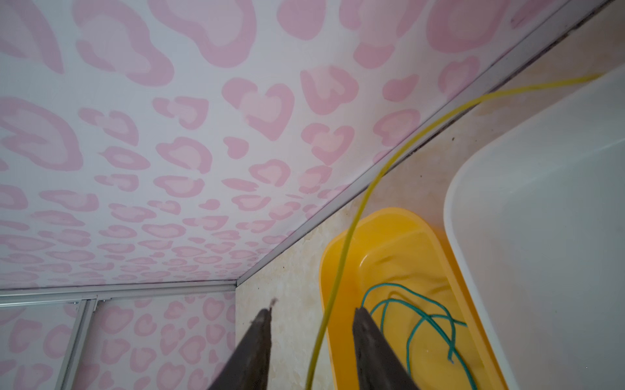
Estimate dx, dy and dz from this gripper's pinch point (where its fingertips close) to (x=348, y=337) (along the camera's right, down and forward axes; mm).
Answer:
(46, 109, 169)

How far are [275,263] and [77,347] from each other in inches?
21.60

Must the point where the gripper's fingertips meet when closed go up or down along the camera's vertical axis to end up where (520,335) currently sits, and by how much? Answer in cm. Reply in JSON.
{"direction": "down", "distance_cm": 3.6}

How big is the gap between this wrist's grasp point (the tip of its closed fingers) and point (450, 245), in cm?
12.5

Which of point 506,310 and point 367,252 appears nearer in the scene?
point 506,310

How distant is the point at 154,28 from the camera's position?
16.5cm

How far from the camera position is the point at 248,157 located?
29.5 centimetres

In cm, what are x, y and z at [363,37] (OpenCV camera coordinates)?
(4.5, -12.9, 19.0)

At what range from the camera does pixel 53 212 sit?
334mm

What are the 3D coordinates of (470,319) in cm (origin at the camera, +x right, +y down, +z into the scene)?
(10.6, 7.7, 14.5)

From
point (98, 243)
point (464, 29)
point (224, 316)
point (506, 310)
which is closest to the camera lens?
point (506, 310)

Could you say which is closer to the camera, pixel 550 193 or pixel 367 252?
pixel 550 193

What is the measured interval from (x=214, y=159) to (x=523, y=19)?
346mm

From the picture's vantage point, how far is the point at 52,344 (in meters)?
0.553

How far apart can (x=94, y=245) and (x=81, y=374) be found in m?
0.389

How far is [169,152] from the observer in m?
0.267

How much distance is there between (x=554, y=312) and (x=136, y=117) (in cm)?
38.9

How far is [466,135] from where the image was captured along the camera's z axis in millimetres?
224

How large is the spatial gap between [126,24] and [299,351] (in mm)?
479

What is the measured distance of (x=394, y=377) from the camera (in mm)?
60

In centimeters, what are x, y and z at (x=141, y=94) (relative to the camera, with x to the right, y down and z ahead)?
(-15.9, -9.0, 20.5)

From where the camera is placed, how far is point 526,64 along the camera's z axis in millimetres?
203

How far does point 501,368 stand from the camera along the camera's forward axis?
0.422 feet

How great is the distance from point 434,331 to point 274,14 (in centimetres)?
30.4

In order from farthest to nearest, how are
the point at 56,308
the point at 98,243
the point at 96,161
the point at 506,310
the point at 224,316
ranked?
the point at 224,316
the point at 56,308
the point at 98,243
the point at 96,161
the point at 506,310

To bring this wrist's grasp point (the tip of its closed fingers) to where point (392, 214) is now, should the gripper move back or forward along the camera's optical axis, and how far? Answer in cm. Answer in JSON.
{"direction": "forward", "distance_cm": 11.6}
